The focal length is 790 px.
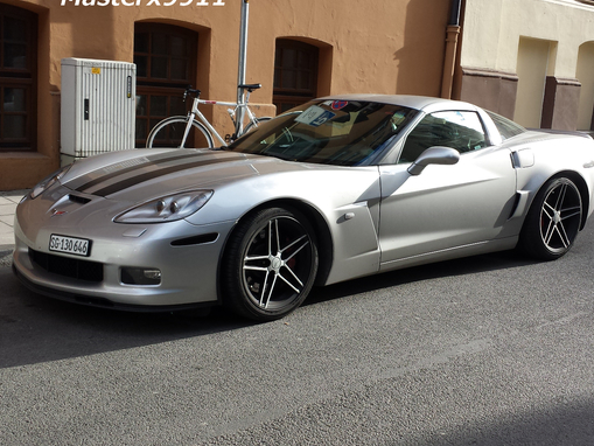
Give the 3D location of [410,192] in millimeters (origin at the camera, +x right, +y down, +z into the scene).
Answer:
(786, -215, 5461)

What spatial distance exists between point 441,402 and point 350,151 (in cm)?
226

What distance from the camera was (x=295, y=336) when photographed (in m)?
4.60

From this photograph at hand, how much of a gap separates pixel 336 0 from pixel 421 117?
668 cm

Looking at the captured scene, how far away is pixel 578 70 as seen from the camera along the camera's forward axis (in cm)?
1708

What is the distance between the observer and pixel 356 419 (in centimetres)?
353

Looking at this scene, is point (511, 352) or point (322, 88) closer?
point (511, 352)

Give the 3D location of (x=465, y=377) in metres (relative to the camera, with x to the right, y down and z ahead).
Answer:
(0.87, 0.80, 4.07)

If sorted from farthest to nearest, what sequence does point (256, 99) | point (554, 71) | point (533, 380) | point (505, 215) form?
point (554, 71) > point (256, 99) > point (505, 215) > point (533, 380)

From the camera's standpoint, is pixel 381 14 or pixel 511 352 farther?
pixel 381 14

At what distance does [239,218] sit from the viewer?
4.59 metres

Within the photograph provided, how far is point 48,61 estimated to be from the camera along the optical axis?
9126 millimetres

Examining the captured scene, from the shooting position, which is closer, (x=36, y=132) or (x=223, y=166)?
(x=223, y=166)

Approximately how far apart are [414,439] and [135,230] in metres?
1.95

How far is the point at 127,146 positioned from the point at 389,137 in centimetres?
439

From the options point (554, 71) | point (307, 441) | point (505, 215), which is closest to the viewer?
point (307, 441)

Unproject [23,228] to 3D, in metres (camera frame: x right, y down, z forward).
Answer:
(-1.66, 0.03, 4.87)

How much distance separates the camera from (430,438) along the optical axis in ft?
11.1

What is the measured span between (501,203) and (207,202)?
264 centimetres

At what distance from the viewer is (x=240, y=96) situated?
10024 mm

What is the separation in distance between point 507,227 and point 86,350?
3499mm

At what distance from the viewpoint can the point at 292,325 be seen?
4.81 metres

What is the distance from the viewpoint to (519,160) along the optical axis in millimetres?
6282
